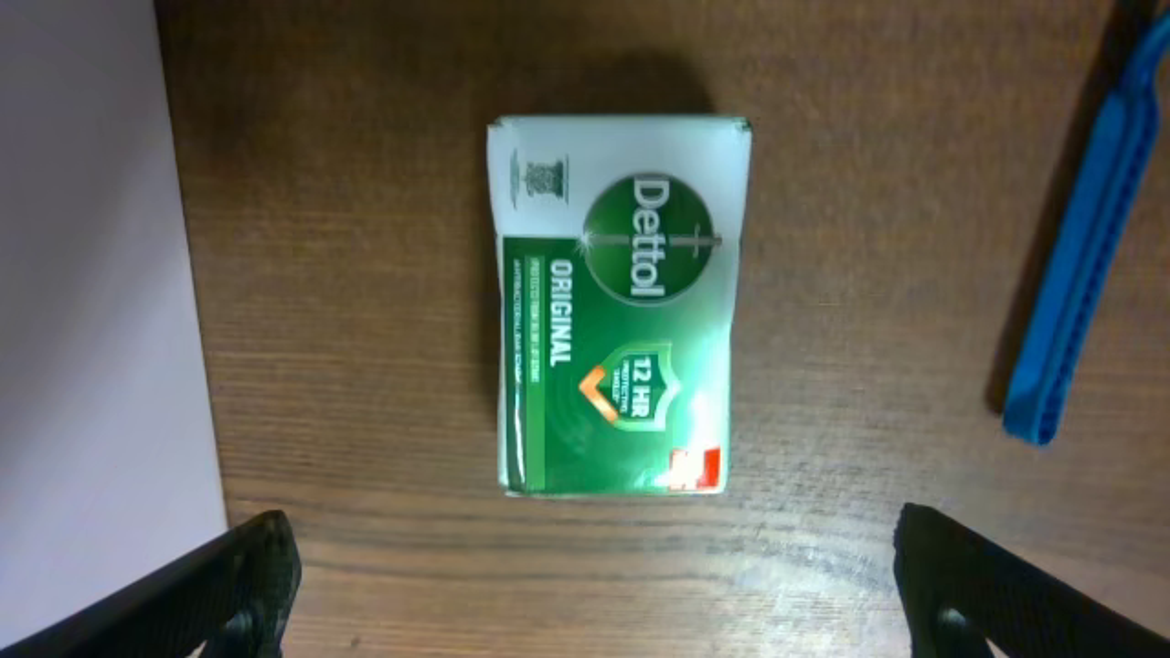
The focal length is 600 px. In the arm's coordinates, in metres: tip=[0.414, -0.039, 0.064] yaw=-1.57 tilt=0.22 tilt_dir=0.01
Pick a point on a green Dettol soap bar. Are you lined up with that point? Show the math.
Green Dettol soap bar: pixel (618, 189)
Spot straight below the gripper: (580, 435)
Offset right in the picture ≈ 0.008 m
Offset up in the picture ≈ 0.056 m
Picture right, in the arm's axes = (cos(yaw), sin(yaw)) = (cos(-1.57), sin(-1.57)) = (0.001, -1.000)
Picture up, in the arm's axes = (-sin(yaw), cos(yaw)) = (1.000, 0.001)
Move = offset right · picture right + offset up · picture up = 0.008 · (0.001, -1.000) + 0.056 · (1.000, 0.001) = (0.056, -0.008) m
New position = tip + move = (0.414, -0.039) + (0.056, -0.008) = (0.470, -0.047) m
Length of the move = √(0.056² + (-0.008)²) = 0.057 m
Lined up (within 0.02 m)? 0.057 ≥ 0.02, so no
